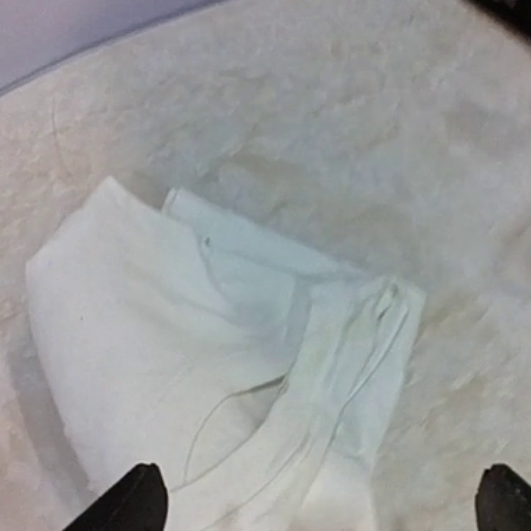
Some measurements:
find the forward offset of the white cloth at pixel x=214, y=351 from the fingertips along the approach axis
about 140 mm
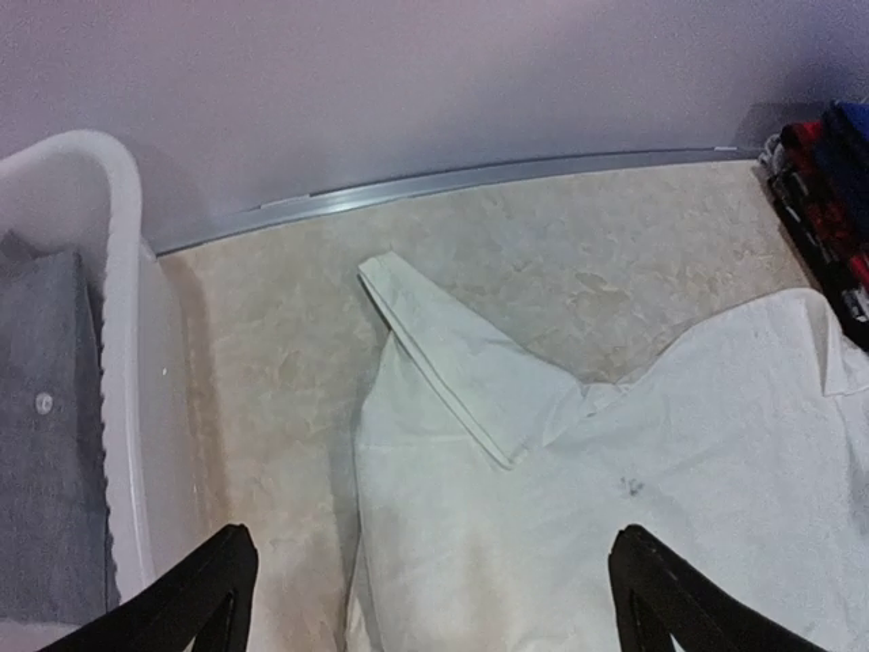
find the forward offset of the white cloth at pixel x=505, y=469 from the fingertips along the approach axis
about 173 mm
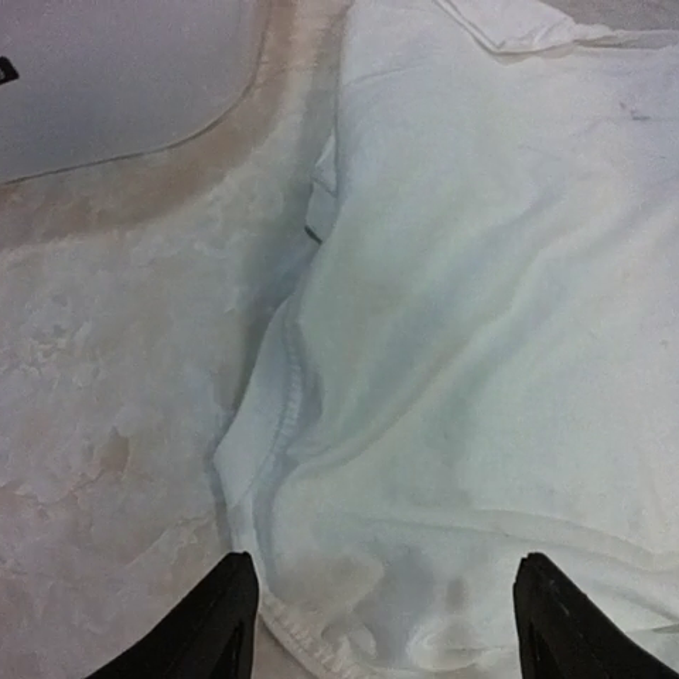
find the forward offset of the white cloth at pixel x=555, y=340 from the fingertips along the approach axis
about 128 mm
